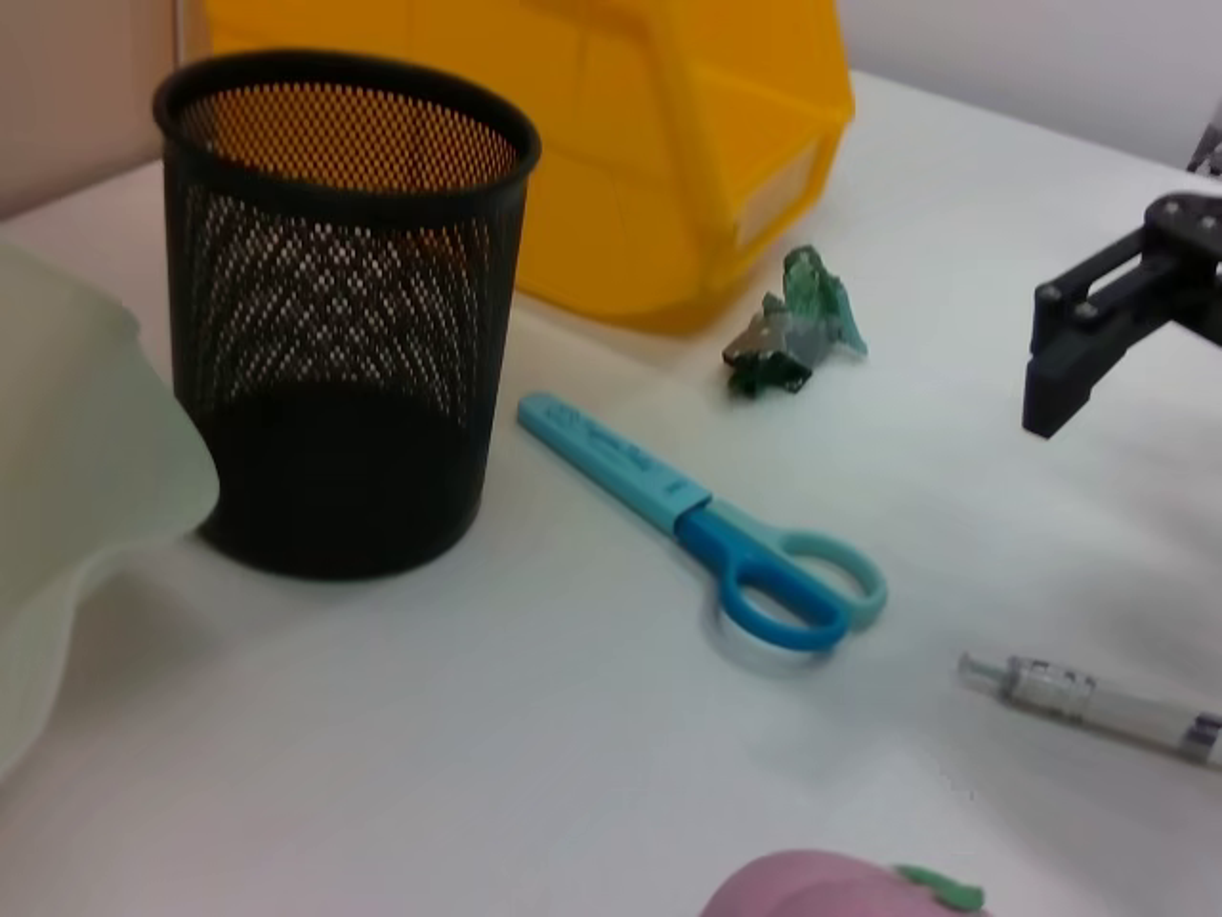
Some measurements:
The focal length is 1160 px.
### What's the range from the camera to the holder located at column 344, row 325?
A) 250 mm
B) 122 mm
A

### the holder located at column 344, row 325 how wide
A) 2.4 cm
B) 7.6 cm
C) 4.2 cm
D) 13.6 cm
B

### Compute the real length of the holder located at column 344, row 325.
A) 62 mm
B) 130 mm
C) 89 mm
B

